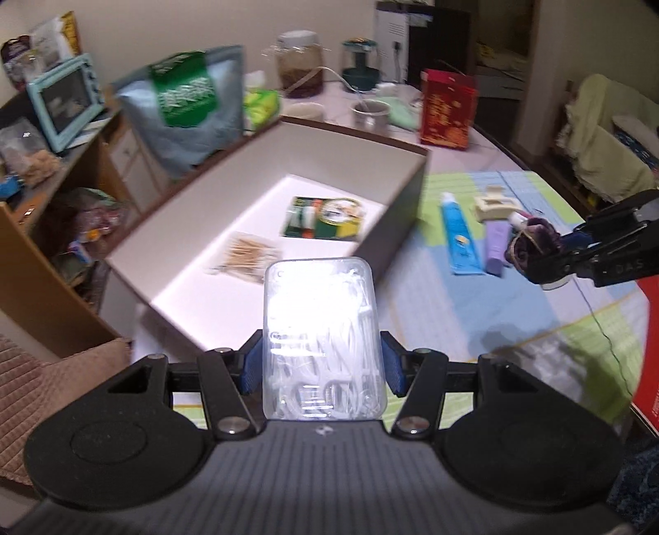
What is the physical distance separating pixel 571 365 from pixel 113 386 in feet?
1.408

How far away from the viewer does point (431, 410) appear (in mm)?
65

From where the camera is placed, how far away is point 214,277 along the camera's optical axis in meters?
0.399

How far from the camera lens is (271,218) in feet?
1.527

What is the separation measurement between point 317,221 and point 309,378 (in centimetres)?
34.3

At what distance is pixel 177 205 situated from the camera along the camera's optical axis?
35.6 centimetres

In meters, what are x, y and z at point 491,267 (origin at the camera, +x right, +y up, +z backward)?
(0.219, -0.007, -0.362)

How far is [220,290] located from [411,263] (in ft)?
0.827

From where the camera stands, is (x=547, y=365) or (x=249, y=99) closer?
(x=547, y=365)

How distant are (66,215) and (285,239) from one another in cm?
105.4

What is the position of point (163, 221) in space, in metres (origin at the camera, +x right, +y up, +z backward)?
(-0.202, 0.051, -0.345)

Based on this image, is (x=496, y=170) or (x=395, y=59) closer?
(x=496, y=170)

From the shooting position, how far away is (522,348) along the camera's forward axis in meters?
0.298

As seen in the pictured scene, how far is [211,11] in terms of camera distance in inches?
34.07

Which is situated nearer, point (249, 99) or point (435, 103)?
point (435, 103)

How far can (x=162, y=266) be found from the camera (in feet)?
1.206

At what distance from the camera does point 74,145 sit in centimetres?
75.2

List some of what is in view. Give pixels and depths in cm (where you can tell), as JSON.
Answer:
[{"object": "green packet", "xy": [325, 216], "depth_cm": 45.7}, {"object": "brown storage box", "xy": [391, 231]}]
